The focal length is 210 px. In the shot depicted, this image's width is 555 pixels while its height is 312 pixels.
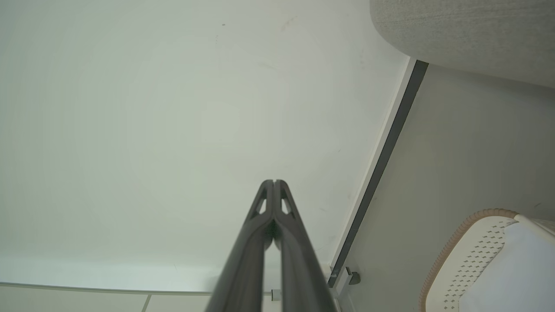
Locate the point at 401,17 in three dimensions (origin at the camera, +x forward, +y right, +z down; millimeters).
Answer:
(267, 161, -201)

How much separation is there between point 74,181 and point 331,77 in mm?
953

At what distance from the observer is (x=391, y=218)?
2.474ft

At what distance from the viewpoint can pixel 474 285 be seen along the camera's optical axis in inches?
15.76

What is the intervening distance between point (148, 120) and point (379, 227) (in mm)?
899

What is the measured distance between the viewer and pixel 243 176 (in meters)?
0.79

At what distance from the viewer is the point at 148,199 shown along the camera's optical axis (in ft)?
2.66

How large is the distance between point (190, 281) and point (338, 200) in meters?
0.88

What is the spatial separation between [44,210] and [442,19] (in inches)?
50.98

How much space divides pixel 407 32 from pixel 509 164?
0.36 meters

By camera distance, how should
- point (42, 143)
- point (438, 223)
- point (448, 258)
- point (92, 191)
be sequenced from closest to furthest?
point (448, 258) → point (438, 223) → point (42, 143) → point (92, 191)

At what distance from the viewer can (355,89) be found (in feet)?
2.11

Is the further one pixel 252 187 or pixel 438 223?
pixel 252 187

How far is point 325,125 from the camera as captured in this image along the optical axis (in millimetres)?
701

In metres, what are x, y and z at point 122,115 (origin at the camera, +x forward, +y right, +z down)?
(0.638, -0.471, -0.172)

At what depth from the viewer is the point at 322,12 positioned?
53.3 cm

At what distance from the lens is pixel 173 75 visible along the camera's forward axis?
591 mm

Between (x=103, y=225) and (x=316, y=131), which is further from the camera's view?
(x=103, y=225)

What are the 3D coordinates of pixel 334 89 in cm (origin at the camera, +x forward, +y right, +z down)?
(64.0, 17.2, -24.9)

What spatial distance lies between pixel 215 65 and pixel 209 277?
3.310ft

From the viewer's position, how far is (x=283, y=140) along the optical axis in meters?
0.72

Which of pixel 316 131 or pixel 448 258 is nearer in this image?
pixel 448 258

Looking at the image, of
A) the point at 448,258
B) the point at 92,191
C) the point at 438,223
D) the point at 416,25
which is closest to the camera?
the point at 416,25
